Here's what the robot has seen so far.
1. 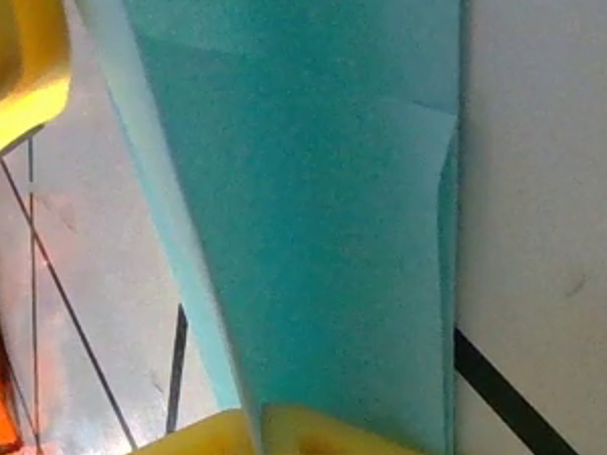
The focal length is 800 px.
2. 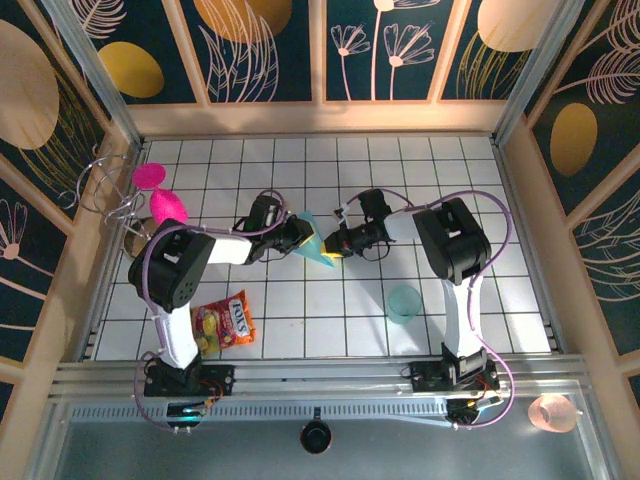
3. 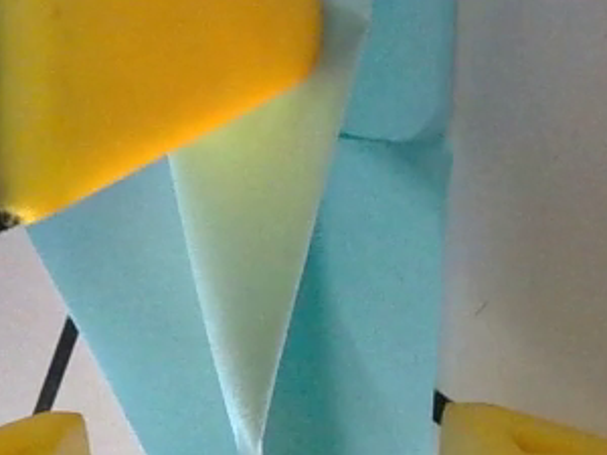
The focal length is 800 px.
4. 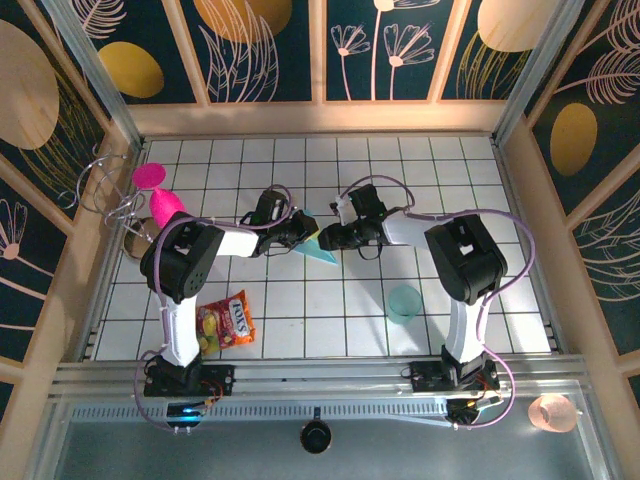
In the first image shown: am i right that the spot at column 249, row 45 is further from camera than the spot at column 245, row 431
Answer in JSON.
{"estimate": false}
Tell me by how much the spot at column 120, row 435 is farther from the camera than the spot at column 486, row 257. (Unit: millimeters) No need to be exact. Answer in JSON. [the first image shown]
{"estimate_mm": 121}
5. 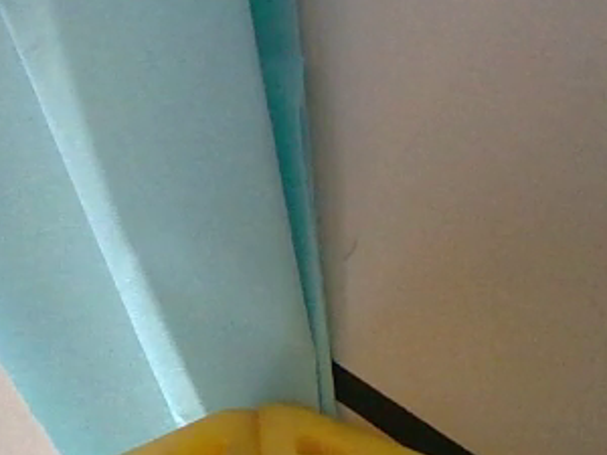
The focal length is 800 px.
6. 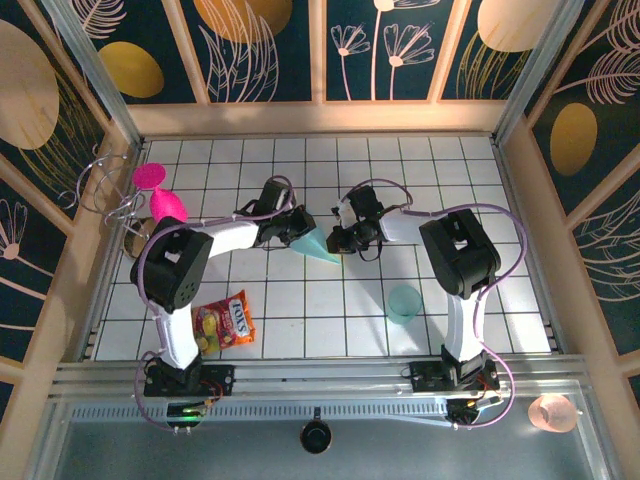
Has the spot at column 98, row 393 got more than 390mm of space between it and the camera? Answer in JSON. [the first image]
{"estimate": false}
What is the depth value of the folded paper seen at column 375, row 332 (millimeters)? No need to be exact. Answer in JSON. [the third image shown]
{"estimate_mm": 110}
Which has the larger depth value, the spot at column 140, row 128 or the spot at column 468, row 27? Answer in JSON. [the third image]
{"estimate": "spot at column 468, row 27"}
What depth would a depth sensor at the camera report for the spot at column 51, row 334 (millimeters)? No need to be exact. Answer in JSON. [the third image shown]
{"estimate_mm": 149}
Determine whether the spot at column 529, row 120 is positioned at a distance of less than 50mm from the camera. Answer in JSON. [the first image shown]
{"estimate": false}
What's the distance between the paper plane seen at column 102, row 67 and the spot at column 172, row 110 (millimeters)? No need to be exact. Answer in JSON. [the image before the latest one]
{"estimate_mm": 12}
